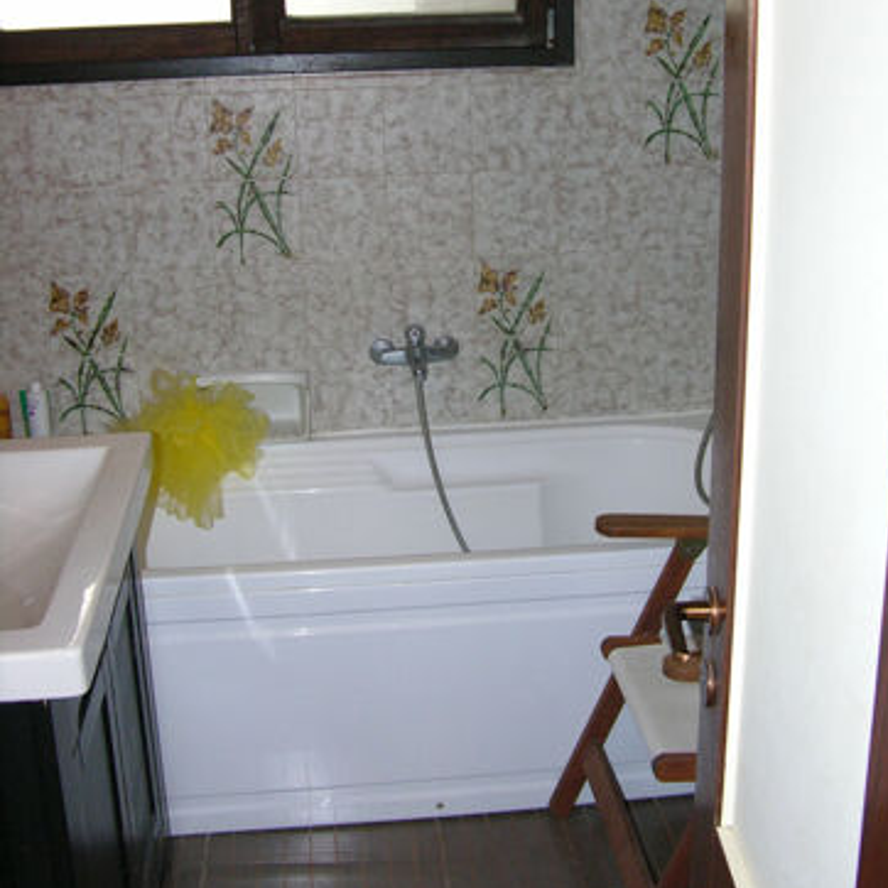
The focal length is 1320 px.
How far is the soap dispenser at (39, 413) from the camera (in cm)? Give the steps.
Edge pixels: (35, 381), (40, 438)
Physical span ≈ 12.7 cm
Apparent span = sqrt((40 - 35)^2 + (438 - 381)^2) = 57 px
Distance = focal length * physical span / apparent span = 1320 * 12.7 / 57 = 294.1 cm
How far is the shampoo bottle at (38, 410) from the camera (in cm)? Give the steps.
Edge pixels: (35, 381), (40, 438)
Physical span ≈ 12.8 cm
Apparent span = sqrt((40 - 35)^2 + (438 - 381)^2) = 57 px
Distance = focal length * physical span / apparent span = 1320 * 12.8 / 57 = 296.4 cm
